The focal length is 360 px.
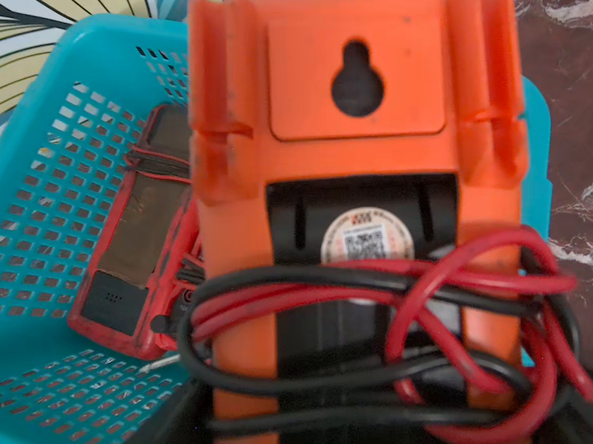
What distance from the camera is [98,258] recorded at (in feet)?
1.068

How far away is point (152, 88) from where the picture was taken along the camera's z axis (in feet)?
1.070

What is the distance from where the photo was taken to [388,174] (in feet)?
0.234

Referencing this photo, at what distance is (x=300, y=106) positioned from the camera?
2.85 inches

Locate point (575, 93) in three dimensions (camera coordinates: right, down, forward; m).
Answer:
(0.246, -0.106, 0.268)

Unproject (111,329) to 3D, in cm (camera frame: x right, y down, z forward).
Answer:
(-13.4, 7.4, 30.7)

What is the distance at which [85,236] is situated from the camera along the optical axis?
0.323 m

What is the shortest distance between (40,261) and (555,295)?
0.339 metres

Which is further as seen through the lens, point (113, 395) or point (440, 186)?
point (113, 395)

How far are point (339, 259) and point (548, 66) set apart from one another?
0.334 m

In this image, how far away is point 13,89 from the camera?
0.387 meters

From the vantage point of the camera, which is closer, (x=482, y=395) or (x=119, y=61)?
(x=482, y=395)

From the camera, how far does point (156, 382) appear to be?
0.287 meters

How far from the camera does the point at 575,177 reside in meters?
0.255

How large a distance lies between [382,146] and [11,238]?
1.004ft

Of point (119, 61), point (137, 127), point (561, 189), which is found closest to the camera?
point (561, 189)

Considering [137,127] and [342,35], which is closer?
[342,35]

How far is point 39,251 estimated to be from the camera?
1.008ft

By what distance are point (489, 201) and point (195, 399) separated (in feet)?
0.243

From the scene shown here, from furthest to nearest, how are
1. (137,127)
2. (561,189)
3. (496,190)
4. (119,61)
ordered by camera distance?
(137,127) > (119,61) > (561,189) > (496,190)

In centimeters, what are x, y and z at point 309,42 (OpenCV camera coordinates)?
(0.3, -3.5, 7.2)

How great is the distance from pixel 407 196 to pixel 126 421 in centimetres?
24.3

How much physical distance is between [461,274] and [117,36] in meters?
0.310
